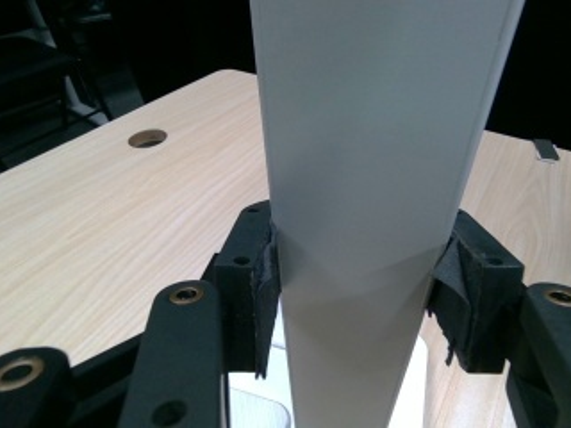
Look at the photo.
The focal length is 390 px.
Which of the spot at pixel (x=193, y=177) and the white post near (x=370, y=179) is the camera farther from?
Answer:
The spot at pixel (x=193, y=177)
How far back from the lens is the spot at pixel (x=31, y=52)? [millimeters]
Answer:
Roughly 1430 millimeters
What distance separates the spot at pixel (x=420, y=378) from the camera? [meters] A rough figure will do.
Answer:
Roughly 0.25 meters
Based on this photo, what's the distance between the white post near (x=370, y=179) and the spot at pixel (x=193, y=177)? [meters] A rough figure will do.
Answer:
Roughly 0.40 meters
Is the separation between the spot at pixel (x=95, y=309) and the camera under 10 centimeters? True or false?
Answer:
False
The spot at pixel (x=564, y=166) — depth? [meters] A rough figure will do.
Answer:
Roughly 0.43 meters
